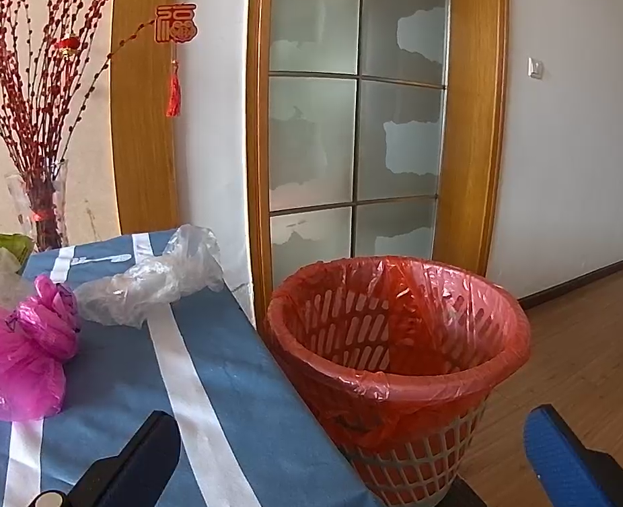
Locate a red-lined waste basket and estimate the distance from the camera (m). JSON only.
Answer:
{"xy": [395, 354], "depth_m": 0.585}

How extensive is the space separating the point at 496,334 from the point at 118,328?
417 mm

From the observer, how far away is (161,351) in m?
0.340

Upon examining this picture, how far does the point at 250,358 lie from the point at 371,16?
1.524 m

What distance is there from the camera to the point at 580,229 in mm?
2029

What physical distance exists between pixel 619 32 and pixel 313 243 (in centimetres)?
225.4

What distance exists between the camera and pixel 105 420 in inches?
9.90

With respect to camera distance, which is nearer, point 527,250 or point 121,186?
point 121,186

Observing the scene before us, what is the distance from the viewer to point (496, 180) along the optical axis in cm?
156.2

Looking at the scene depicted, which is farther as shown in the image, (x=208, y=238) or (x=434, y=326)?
(x=434, y=326)

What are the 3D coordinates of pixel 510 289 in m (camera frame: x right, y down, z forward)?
(0.968, 0.162, 1.861)

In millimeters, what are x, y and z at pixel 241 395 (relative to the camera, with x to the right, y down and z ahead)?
(-53, 102, 287)

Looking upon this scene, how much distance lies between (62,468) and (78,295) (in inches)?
8.41

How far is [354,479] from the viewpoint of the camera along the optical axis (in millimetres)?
213

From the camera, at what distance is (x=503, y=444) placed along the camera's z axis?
1.133 meters

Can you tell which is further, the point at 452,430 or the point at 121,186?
the point at 121,186

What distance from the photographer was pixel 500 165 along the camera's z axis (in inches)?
62.00

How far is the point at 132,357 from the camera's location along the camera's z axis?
328 millimetres
